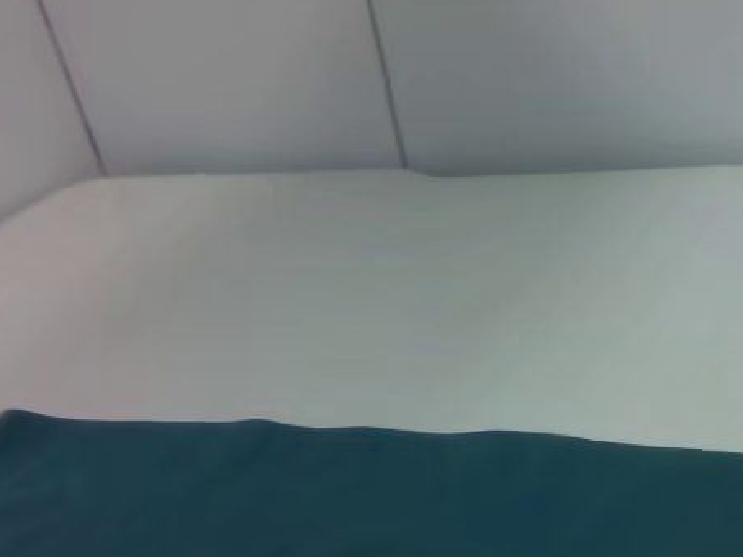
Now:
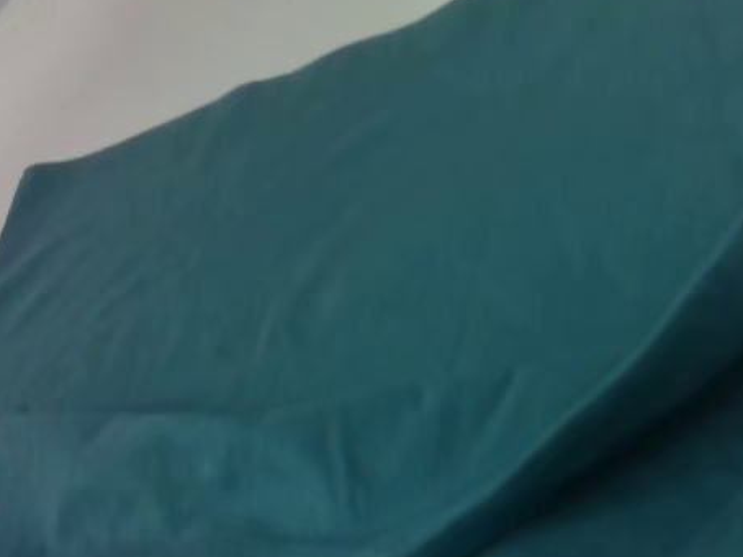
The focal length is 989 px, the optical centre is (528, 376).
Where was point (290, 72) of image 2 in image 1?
[308, 426]
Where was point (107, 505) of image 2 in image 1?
out of view
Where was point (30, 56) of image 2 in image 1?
[57, 266]
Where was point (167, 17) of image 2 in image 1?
[208, 296]
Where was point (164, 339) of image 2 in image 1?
out of view
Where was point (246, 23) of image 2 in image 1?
[281, 345]
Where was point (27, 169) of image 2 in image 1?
[7, 410]
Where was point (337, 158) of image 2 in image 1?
[325, 556]
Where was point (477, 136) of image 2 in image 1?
out of view
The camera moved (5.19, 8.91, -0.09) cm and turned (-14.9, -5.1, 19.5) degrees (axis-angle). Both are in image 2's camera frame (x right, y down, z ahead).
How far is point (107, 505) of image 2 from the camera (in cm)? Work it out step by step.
In image 1: out of view, so can't triangulate
Depth ≈ 39.2 cm
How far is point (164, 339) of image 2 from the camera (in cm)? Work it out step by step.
In image 1: out of view, so can't triangulate
Depth ≈ 45.4 cm
